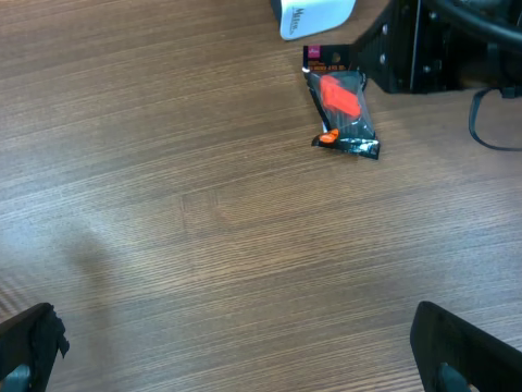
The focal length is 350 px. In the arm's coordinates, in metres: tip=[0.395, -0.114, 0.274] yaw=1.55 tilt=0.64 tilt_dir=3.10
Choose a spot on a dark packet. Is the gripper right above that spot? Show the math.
Dark packet: pixel (336, 83)
Where the gripper would land: (231, 277)
Gap right in the picture: about 0.117 m
Gap up in the picture: about 0.214 m
Picture right, in the arm's axes = (cos(yaw), sin(yaw)) = (cos(1.55), sin(1.55)) = (0.021, 1.000)
Picture up, in the arm's axes = (-sin(yaw), cos(yaw)) = (-1.000, 0.021)
Move = gap right * picture right + gap up * picture up = 0.117 * (0.021, 1.000) + 0.214 * (-1.000, 0.021) = (-0.212, 0.121) m
Target = tip + move = (0.395, -0.114) + (-0.212, 0.121) = (0.183, 0.007) m
Length of the move = sqrt((-0.212)^2 + 0.121^2) = 0.244 m
Lined up (within 0.02 m)? 0.244 >= 0.02, so no
